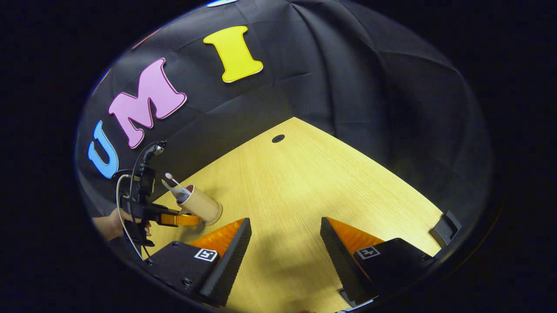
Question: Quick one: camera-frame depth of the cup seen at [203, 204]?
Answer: 30.4 cm

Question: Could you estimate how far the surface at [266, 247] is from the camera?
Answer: 21.7 cm

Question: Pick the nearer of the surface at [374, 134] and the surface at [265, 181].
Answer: The surface at [265, 181]

